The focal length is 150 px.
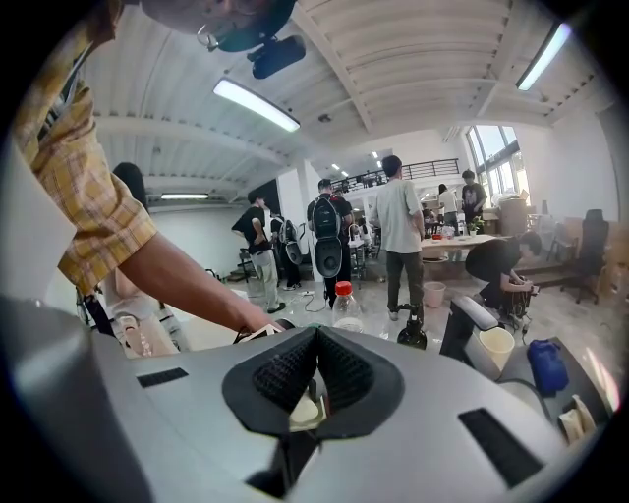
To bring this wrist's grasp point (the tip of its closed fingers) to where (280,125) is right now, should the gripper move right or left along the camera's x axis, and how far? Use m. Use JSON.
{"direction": "left", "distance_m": 0.511}

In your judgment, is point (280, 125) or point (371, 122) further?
point (371, 122)

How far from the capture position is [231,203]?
469.0 cm

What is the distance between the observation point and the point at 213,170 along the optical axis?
2.93m

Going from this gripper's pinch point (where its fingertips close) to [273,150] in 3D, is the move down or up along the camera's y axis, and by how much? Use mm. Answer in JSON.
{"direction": "up", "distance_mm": 2288}

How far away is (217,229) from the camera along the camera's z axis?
4.59 m

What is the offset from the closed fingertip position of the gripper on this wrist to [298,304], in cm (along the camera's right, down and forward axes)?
(-33.8, 92.4, 254.2)

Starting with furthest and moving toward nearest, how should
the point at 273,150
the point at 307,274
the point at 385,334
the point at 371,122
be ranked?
the point at 307,274 → the point at 273,150 → the point at 371,122 → the point at 385,334

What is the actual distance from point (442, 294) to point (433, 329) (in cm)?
57.8

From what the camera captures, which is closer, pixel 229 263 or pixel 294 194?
pixel 294 194

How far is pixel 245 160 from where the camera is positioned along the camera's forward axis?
2.87 m

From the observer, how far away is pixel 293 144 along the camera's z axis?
2.79 meters

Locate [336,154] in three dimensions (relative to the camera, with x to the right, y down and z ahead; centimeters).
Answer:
(43.2, -212.6, 292.5)

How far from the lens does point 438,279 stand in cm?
241.1

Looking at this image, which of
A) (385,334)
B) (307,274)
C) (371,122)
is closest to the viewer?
(385,334)

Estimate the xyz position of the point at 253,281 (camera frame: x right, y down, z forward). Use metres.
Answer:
(-1.903, 0.902, 4.188)

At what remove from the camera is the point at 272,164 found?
3.44m

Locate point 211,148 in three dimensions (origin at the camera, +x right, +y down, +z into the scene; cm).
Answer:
(-203.5, -198.6, 218.4)

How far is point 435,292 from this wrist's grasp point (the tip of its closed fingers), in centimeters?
228.7

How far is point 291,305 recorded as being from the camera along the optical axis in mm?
2646

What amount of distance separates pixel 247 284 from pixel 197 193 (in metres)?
2.98

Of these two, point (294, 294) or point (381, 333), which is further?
point (294, 294)

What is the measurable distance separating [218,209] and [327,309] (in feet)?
15.98

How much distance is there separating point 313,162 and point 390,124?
1896 millimetres

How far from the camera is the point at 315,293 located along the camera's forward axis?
2986mm

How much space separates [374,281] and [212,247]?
5.09m

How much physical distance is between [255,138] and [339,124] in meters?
1.62
